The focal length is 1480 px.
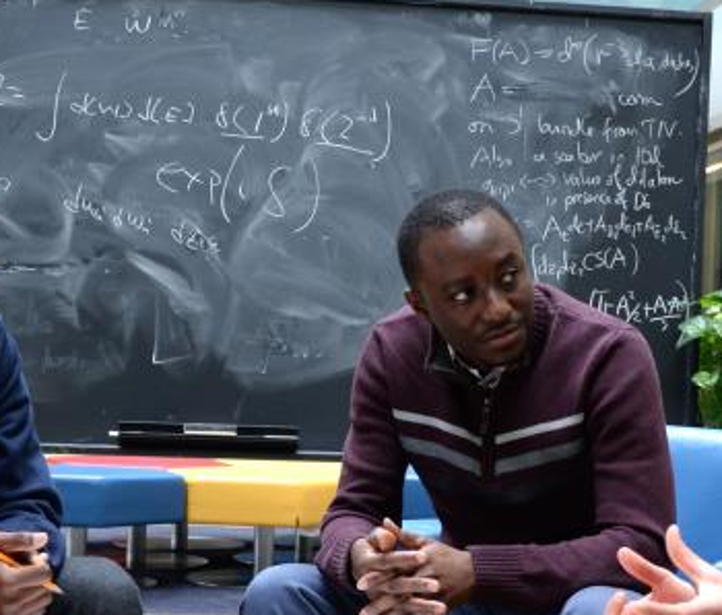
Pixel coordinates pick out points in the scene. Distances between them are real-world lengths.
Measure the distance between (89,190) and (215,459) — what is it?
0.92m

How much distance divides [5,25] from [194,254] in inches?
35.3

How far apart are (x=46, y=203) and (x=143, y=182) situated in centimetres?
30

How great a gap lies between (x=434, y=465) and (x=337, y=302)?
2.39 metres

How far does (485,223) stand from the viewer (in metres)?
2.26

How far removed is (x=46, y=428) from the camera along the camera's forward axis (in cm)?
472

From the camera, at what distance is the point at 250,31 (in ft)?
15.4

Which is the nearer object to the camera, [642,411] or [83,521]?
[642,411]

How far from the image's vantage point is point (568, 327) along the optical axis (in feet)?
7.73

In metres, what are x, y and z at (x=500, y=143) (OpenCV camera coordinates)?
(0.44, -0.52, 4.70)

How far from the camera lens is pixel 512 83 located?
4.69m

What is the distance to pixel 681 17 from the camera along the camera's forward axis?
4706 mm

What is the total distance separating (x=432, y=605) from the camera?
2048mm

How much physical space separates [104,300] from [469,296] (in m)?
2.65

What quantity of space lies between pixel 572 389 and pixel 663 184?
100 inches

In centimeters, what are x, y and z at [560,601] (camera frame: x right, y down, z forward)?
(29, 43, 214)

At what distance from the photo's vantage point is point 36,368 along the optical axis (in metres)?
4.71

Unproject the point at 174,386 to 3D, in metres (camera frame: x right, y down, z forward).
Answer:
(-0.59, 0.25, 4.74)

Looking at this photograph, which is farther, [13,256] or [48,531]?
[13,256]

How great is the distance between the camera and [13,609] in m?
2.01
